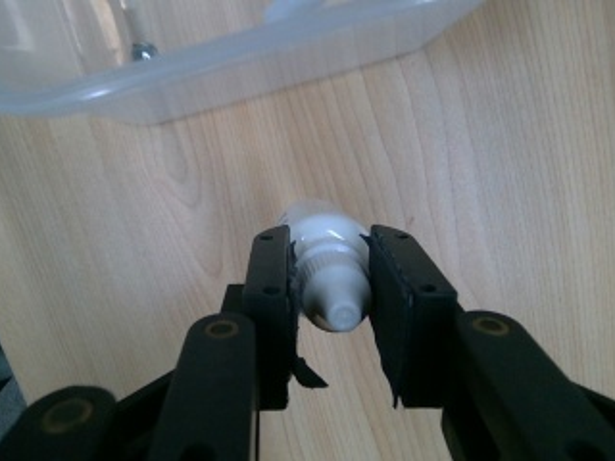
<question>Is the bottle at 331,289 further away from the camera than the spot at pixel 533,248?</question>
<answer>no</answer>
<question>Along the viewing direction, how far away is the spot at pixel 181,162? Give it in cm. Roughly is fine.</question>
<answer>about 20 cm</answer>
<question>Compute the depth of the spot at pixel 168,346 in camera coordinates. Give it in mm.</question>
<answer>about 215 mm</answer>
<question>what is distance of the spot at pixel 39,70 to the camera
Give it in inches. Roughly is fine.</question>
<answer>about 7 in</answer>
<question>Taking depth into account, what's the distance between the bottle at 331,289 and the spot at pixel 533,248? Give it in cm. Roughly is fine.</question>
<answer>about 17 cm</answer>
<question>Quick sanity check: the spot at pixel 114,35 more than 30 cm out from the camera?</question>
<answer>no</answer>
